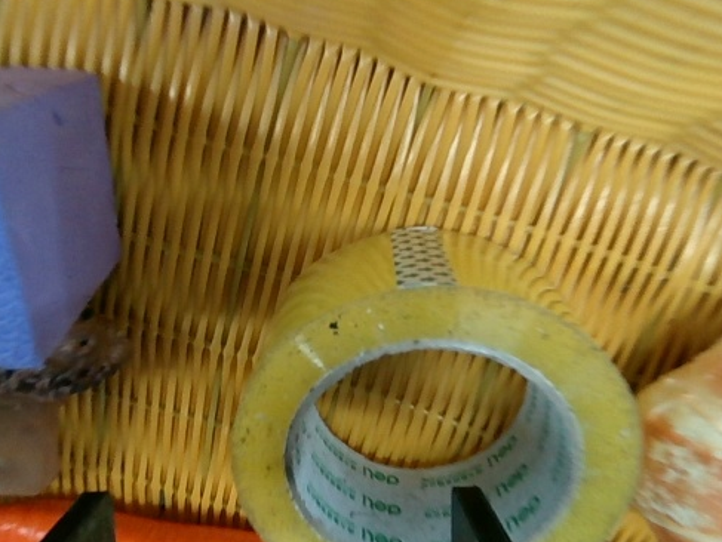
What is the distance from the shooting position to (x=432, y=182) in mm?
176

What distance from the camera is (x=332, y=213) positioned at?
178mm

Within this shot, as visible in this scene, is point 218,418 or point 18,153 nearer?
point 18,153

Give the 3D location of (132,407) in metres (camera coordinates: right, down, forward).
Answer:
(-0.086, 0.052, 0.209)

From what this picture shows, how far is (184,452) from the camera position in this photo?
21.4cm

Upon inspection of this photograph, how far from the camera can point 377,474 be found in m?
0.207

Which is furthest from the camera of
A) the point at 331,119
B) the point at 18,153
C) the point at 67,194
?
the point at 331,119

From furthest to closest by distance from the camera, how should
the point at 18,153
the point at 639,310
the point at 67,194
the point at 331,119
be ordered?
the point at 639,310, the point at 331,119, the point at 67,194, the point at 18,153

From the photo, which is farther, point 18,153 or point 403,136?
point 403,136

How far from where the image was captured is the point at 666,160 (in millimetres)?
171

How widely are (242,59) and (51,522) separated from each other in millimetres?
185

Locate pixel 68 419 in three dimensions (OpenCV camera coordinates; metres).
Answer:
(-0.111, 0.057, 0.209)

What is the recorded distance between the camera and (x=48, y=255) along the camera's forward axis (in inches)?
5.22

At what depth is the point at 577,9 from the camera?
11.4 centimetres

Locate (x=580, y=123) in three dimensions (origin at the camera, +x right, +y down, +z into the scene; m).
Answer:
(0.061, -0.041, 0.165)

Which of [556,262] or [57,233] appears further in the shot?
[556,262]

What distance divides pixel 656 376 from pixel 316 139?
13.6 cm

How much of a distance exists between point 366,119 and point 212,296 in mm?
77

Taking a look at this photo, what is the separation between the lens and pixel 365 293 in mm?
141

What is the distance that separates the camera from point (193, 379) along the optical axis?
7.99 inches

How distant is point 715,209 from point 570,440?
8.2cm

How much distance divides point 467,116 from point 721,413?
0.109 meters
